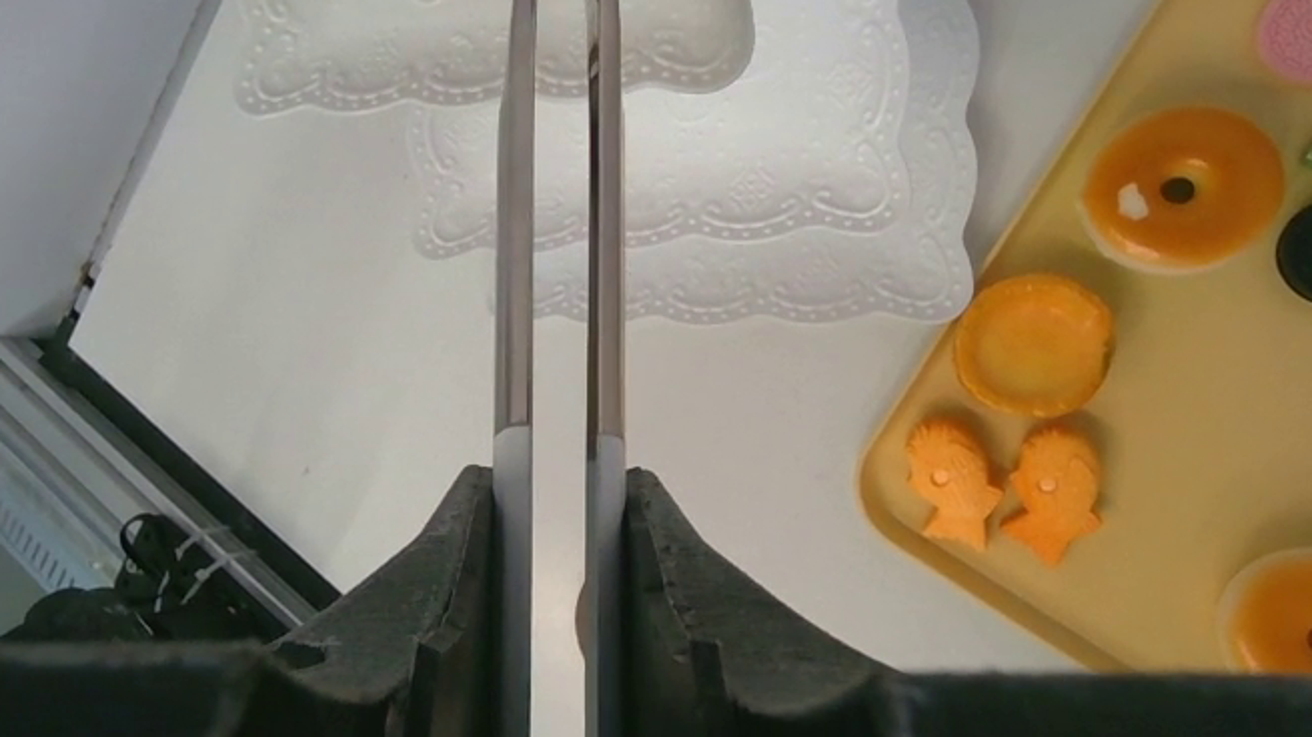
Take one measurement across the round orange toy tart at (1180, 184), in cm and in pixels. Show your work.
True size ≈ 6.5 cm
Edges: (1147, 118), (1219, 262)
Apparent size = √((1219 − 1147)² + (262 − 118)²) = 161 px
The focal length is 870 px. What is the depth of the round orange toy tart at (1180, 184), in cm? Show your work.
Distance = focal length × true size / apparent size = 870 × 6.5 / 161 = 35.1 cm
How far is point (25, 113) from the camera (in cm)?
59.0
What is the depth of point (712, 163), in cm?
32.3
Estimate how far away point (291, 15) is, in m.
0.241
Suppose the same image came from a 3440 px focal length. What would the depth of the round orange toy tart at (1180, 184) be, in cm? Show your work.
Distance = focal length × true size / apparent size = 3440 × 6.5 / 161 = 138.9 cm
